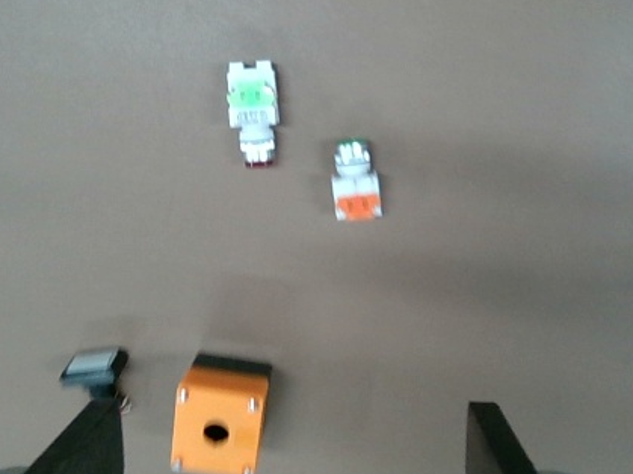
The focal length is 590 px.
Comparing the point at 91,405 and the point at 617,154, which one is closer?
the point at 91,405

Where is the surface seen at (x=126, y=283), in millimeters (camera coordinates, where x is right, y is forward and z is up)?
(-170, 530, -41)

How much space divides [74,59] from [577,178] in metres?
0.43

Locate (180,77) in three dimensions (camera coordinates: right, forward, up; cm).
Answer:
(-11.3, 48.3, 13.2)

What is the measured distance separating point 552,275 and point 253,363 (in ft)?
0.91

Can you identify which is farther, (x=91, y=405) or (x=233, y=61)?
(x=233, y=61)

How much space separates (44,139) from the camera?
0.50 metres

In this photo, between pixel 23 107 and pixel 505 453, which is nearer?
pixel 505 453

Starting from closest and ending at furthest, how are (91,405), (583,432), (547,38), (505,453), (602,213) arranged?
(505,453)
(91,405)
(547,38)
(602,213)
(583,432)

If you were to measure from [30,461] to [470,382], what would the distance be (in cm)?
43.0

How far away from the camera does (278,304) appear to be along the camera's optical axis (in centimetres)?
52.7

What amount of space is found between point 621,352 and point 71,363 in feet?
1.62

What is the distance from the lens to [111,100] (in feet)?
1.61

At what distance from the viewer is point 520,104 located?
0.47 m

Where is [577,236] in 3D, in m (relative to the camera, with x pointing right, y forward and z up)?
(0.225, 0.496, 0.001)

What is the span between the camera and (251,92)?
457 mm

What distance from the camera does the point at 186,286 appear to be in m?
0.53

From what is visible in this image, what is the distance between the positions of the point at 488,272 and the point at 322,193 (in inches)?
6.31

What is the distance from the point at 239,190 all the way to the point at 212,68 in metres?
0.10

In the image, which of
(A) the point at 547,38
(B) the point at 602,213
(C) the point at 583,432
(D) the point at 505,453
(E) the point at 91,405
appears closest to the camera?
(D) the point at 505,453

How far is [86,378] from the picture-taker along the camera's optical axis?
0.52 m

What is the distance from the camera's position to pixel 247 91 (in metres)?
0.46

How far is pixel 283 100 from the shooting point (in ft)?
1.58
